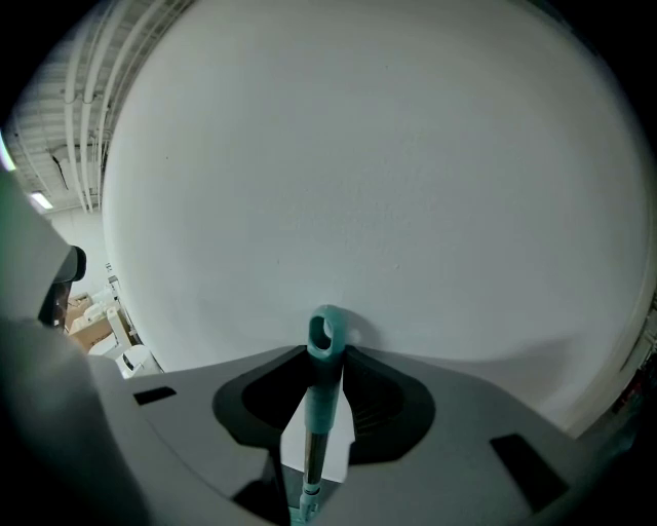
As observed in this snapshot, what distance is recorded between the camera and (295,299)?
0.095 m

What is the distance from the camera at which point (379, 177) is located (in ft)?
0.211

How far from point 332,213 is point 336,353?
8.4 centimetres

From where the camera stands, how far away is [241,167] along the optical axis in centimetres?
8.5

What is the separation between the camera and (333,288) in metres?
0.085

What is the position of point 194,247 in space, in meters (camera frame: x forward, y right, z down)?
(0.119, -0.125, -0.016)

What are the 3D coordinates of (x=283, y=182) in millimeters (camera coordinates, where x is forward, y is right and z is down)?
(79, -24, -45)

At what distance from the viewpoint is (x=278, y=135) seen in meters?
0.072

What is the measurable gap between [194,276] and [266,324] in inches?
3.79

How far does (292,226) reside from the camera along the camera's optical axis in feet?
0.275

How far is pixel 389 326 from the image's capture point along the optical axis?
80 mm

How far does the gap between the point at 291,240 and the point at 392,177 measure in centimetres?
6.2

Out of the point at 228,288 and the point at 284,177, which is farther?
the point at 228,288

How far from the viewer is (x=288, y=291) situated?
0.095 metres

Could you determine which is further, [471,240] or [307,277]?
[307,277]

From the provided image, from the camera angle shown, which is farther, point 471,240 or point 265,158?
point 265,158

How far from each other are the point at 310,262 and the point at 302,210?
0.095ft

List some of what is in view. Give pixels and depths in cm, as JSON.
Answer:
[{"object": "big white wall", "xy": [359, 154], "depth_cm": 6.4}, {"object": "mop", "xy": [324, 396], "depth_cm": 9.9}]
